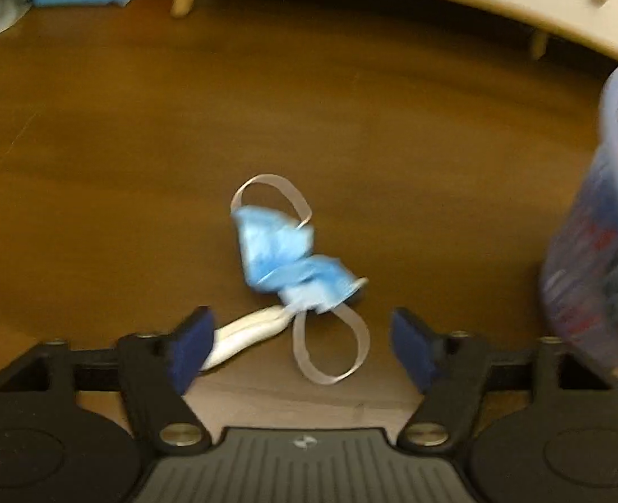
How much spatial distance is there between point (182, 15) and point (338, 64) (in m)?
0.282

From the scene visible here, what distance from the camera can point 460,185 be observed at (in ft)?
1.441

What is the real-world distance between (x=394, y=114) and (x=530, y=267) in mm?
250

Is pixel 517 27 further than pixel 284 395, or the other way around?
pixel 517 27

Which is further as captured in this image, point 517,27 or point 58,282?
point 517,27

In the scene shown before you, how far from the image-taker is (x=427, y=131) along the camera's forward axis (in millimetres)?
484

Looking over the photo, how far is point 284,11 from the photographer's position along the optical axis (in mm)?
629

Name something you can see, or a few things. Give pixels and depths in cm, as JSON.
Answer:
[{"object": "wooden floor", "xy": [63, 171], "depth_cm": 38.2}]

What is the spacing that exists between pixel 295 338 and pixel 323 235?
0.104 metres

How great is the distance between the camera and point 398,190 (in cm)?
42.2

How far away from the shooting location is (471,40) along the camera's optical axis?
2.175 ft

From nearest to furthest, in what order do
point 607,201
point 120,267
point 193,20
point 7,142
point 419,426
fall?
1. point 419,426
2. point 607,201
3. point 120,267
4. point 7,142
5. point 193,20

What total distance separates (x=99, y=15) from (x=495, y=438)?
0.786 metres

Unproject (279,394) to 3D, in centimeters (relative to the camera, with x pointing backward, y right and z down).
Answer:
(-29.4, -2.1, 10.5)

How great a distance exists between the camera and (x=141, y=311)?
31.4 centimetres

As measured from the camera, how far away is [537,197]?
44.7 cm

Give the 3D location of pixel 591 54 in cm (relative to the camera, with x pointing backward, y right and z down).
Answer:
(-75.6, 69.0, -45.5)

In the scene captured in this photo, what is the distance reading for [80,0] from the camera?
0.595m
